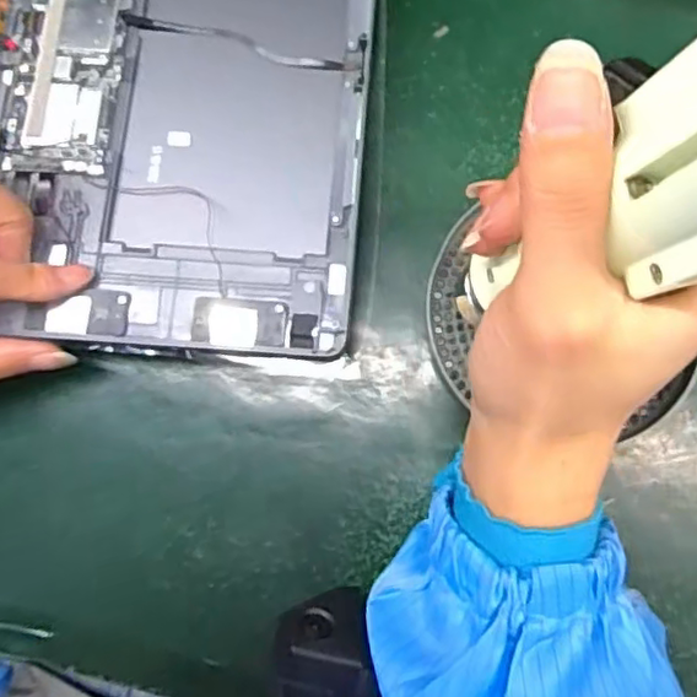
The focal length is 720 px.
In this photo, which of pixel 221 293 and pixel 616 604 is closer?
pixel 616 604

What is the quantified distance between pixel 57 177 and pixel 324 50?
0.413ft

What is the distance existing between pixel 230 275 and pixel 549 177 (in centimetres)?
17.5

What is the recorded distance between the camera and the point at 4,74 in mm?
315

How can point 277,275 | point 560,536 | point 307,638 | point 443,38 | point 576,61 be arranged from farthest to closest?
1. point 443,38
2. point 277,275
3. point 307,638
4. point 560,536
5. point 576,61

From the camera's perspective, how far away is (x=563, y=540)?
0.205 m

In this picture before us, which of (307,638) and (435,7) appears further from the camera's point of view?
(435,7)

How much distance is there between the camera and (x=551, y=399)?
0.179 meters

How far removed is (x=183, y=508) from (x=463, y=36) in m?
0.249

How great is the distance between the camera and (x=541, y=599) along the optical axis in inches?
8.09

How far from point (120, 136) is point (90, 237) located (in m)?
0.046

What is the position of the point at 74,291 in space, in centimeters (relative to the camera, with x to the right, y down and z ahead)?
(-10.9, -2.4, 29.4)

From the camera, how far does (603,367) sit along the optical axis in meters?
0.170

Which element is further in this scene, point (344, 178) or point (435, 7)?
point (435, 7)

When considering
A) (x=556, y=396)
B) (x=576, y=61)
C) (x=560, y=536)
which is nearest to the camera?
(x=576, y=61)

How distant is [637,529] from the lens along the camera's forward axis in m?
0.291

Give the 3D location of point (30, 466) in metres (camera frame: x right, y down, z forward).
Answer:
(-0.134, 0.049, 0.322)

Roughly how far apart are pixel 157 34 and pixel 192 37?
0.59 inches

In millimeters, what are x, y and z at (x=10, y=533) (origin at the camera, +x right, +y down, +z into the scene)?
(-141, 75, 321)

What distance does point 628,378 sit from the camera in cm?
17.6

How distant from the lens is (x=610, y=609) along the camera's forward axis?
8.54 inches

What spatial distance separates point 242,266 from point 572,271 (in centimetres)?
17.2

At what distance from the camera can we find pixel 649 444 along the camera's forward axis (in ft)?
0.969
